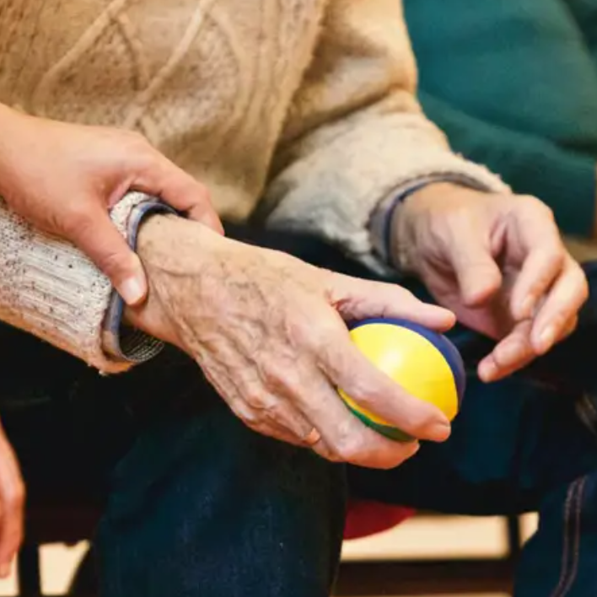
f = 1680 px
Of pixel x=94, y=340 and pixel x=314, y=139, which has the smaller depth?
Pixel x=94, y=340
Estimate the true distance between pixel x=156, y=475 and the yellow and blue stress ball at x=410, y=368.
17 cm
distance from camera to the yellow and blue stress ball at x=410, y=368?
76 cm
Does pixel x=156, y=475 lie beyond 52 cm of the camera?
Yes
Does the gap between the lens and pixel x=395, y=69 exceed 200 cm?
No
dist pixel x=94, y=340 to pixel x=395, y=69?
33 cm
